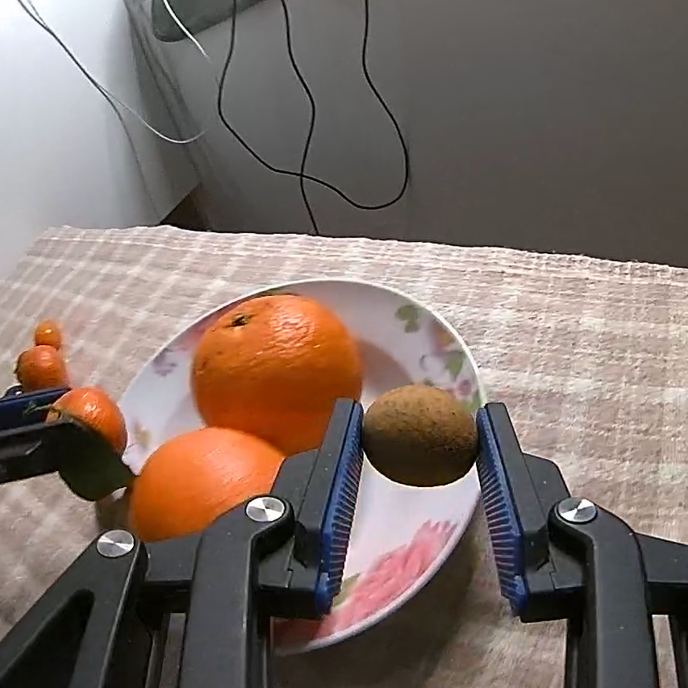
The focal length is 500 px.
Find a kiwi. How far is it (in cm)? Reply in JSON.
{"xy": [417, 434], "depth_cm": 11.0}
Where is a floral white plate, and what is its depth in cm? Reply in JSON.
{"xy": [408, 532], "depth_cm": 15.9}
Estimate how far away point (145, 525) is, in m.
0.12
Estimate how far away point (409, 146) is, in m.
0.59
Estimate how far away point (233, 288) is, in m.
0.32
